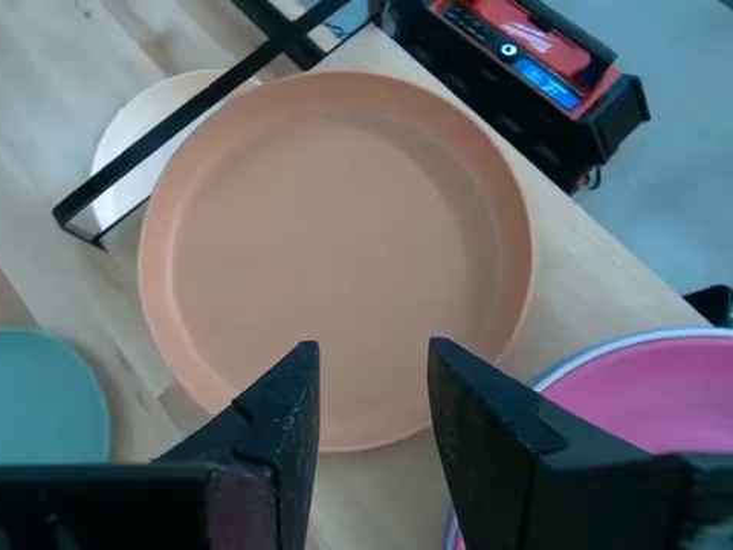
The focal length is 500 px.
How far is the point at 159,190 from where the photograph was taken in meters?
0.253

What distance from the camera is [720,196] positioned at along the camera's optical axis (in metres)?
1.301

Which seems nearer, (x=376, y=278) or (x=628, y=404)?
(x=628, y=404)

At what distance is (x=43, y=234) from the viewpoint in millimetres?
418

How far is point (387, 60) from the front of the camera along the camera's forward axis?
0.922 feet

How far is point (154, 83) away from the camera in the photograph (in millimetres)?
453

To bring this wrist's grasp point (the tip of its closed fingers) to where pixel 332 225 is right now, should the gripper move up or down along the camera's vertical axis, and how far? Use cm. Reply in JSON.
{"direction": "up", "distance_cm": 4.4}

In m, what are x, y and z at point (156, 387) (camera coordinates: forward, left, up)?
(0.383, 0.168, -0.090)

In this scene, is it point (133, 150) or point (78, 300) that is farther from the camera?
point (78, 300)

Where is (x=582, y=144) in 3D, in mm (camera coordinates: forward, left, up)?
(964, -405, 247)

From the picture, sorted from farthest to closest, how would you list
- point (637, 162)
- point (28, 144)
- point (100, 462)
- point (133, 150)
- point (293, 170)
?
1. point (637, 162)
2. point (28, 144)
3. point (100, 462)
4. point (293, 170)
5. point (133, 150)

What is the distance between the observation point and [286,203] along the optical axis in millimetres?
261

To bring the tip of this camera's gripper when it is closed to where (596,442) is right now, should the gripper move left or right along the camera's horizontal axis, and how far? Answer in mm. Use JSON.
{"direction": "right", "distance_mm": 27}

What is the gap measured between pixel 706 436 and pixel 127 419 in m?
0.369

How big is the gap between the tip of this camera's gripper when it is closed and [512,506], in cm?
4.6

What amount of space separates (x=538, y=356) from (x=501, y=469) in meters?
0.177

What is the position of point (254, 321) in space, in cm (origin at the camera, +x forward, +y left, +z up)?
(24.6, 5.7, -2.3)

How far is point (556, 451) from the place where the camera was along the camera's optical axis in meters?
0.063

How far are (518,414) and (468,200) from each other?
19.2cm

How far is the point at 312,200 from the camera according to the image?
0.857 feet

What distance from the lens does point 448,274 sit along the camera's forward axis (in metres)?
0.249

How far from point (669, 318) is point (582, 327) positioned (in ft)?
0.132

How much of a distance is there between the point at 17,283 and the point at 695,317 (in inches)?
19.12

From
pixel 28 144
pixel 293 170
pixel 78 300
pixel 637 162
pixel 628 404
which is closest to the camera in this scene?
pixel 628 404

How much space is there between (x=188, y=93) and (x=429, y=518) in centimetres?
40.1

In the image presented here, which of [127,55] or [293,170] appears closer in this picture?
[293,170]

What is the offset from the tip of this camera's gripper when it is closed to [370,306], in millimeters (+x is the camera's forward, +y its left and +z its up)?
(136, 1, 3)
